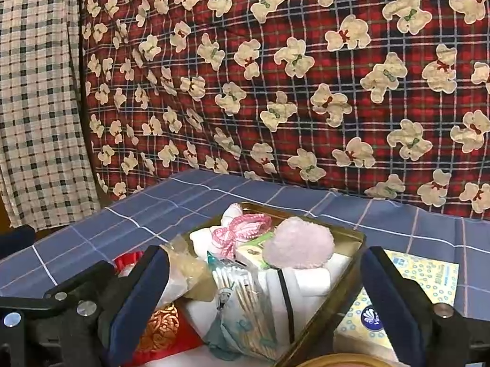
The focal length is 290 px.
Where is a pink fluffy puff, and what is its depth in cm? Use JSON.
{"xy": [300, 243], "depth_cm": 28.4}
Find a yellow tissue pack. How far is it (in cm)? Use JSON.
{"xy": [360, 332], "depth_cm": 19.2}
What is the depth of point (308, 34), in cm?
44.4
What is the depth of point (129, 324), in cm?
7.0
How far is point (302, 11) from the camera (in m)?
0.428
